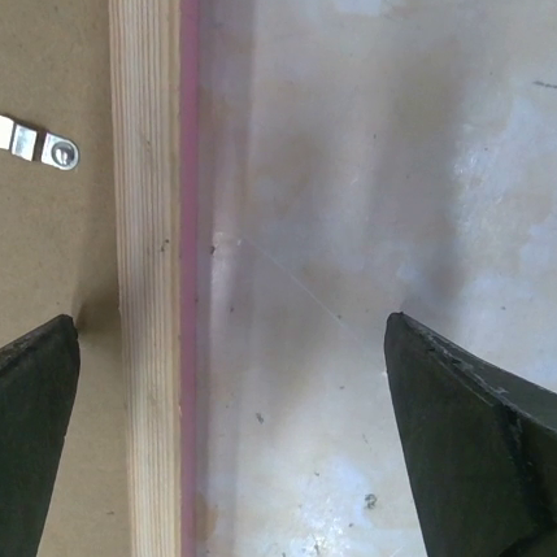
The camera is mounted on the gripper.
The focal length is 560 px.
| the small metal turn clip at <30, 143> axial distance ahead of gripper | 3.5 cm. |
| the small metal turn clip at <30, 143> lateral offset from the fingertips | Left: 5.2 cm. |
